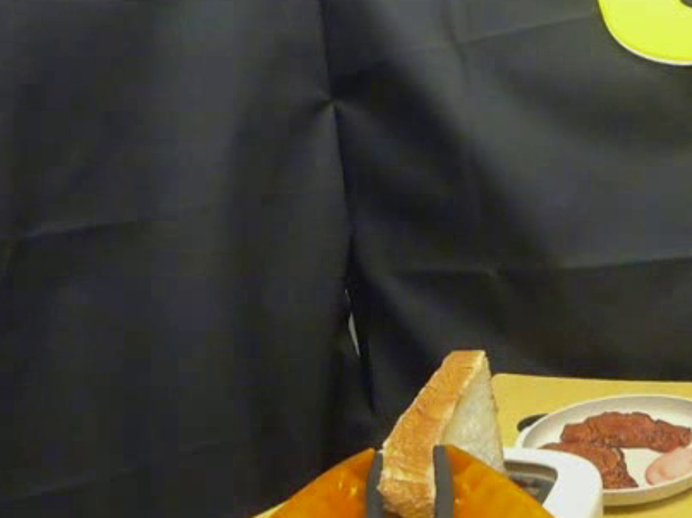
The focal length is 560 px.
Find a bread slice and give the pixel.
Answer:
(447, 436)

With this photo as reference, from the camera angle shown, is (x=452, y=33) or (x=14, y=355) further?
(x=452, y=33)

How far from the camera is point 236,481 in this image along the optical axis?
0.812 m

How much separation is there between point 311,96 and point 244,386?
22.28 inches

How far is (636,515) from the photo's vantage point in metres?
0.359

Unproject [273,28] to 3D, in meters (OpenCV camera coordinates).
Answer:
(-0.135, -0.456, 0.898)

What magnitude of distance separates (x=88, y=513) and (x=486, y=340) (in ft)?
2.223

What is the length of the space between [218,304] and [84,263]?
21.3 cm

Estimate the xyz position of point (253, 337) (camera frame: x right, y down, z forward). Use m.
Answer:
(-0.144, 0.138, 0.854)

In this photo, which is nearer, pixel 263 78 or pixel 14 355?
pixel 14 355

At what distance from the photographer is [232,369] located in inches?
32.55

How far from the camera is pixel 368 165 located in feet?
3.127

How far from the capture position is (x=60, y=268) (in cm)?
68.0

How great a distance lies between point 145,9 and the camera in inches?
29.64

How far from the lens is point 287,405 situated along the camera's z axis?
884 mm

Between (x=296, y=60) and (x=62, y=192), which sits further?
(x=296, y=60)

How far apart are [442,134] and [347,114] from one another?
205 millimetres

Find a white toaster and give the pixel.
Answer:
(562,484)

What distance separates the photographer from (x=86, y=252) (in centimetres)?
70.3
